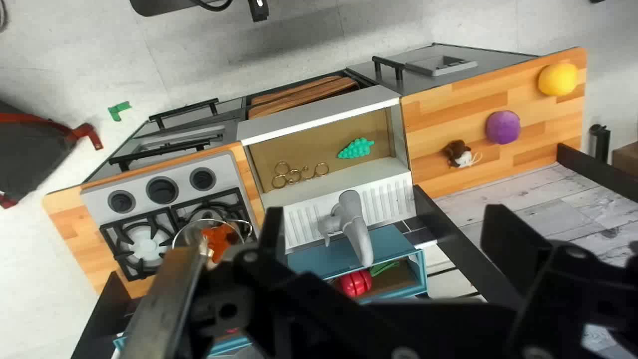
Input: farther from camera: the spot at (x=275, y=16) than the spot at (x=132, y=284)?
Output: yes
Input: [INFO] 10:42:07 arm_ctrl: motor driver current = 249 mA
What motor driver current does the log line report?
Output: The log line reports a motor driver current of 249 mA.
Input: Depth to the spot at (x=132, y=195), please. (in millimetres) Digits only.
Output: 694
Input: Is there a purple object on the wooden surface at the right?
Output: Yes, there is.
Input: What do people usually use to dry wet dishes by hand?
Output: A tea towel
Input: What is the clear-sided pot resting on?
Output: The pot is on a burner of the toy stove.
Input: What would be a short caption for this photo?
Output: Toy kitchen seen from above
